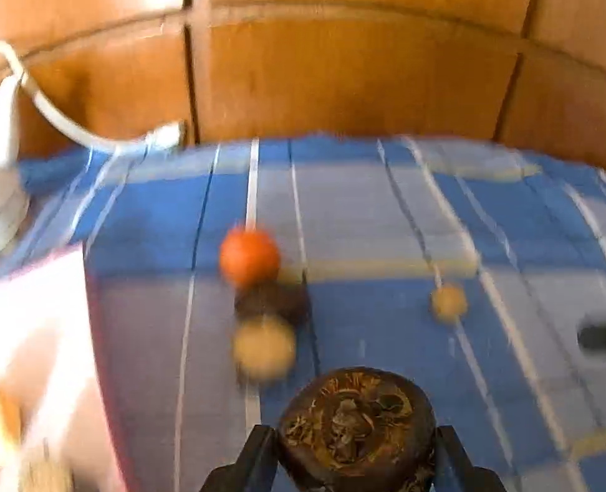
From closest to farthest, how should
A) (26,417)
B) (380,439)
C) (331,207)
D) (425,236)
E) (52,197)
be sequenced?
1. (380,439)
2. (26,417)
3. (425,236)
4. (331,207)
5. (52,197)

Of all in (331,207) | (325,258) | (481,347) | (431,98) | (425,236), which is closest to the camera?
(481,347)

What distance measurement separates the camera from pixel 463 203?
1.143ft

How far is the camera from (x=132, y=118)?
16.35 inches

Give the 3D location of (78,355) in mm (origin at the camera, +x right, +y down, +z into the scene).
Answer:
(-141, 59, 202)

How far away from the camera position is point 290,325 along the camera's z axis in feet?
0.694

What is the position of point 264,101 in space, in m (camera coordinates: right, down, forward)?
(-0.049, -0.173, 0.430)

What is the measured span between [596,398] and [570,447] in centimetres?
5.0

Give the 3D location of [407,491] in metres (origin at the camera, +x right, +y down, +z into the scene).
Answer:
(0.028, 0.067, 0.086)

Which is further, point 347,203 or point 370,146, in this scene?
point 370,146

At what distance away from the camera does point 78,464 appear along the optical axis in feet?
0.493

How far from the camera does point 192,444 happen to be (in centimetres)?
16.8

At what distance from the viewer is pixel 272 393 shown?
0.635 ft

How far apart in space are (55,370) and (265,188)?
234 mm

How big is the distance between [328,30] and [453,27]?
5.72 inches

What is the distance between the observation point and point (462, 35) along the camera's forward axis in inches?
15.20

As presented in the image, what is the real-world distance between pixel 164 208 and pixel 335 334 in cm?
19.7

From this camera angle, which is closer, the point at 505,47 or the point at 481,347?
the point at 481,347

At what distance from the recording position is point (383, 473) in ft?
0.279

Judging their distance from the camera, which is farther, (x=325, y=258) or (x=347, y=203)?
(x=347, y=203)

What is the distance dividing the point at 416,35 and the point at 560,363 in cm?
37.8

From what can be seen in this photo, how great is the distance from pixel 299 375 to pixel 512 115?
0.461 metres

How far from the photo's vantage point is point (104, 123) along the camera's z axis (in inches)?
16.17
